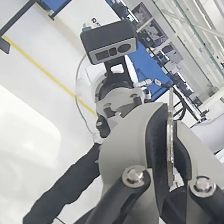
the key at column 170, row 147 distance from lens: 0.1 meters
the spot at pixel column 144, row 75 distance from lens: 4.7 meters
the spot at pixel column 16, row 168 distance from lens: 0.6 meters
the spot at pixel column 170, row 39 distance from lens: 6.2 meters
the spot at pixel column 25, row 83 distance from lens: 2.5 meters
the spot at pixel column 10, row 61 distance from lens: 2.5 meters
estimated depth of the spot at pixel column 0, row 41: 2.6 meters
estimated depth of the spot at pixel column 42, row 219: 0.3 meters
